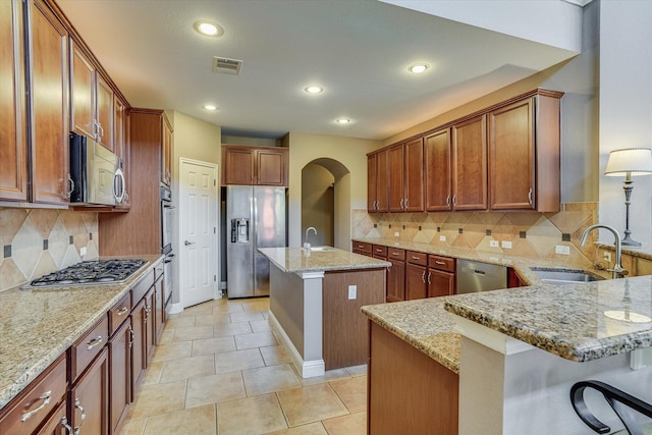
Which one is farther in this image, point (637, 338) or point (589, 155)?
point (589, 155)

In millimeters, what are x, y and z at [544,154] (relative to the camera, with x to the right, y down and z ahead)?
(2015, -582, 2980)

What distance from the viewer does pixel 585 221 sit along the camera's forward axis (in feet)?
9.32

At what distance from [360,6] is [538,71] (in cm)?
214

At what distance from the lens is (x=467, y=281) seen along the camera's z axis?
132 inches

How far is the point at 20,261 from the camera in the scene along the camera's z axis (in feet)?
6.30

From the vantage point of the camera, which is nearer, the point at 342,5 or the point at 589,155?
the point at 342,5

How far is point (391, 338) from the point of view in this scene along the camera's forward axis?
129 centimetres

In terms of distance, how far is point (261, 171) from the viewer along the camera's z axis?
17.3 ft

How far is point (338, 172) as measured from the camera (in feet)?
20.5

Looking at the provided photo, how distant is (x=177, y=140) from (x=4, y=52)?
3164 millimetres

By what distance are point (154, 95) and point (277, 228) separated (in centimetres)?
252

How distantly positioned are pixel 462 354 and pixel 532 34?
2866 millimetres

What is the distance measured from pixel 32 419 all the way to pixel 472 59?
356cm

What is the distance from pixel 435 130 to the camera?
4.19 metres

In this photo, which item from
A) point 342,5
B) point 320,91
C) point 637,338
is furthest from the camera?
point 320,91

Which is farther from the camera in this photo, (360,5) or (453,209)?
(453,209)

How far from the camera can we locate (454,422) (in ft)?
3.13

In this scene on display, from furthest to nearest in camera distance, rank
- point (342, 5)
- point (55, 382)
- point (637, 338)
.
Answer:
1. point (342, 5)
2. point (55, 382)
3. point (637, 338)

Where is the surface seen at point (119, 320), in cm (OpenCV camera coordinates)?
(-115, 57, 180)

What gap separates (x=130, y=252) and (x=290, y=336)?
1.89 metres

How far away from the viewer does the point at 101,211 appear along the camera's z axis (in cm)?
304

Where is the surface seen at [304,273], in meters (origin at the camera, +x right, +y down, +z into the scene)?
(-0.18, 0.45, 2.61)
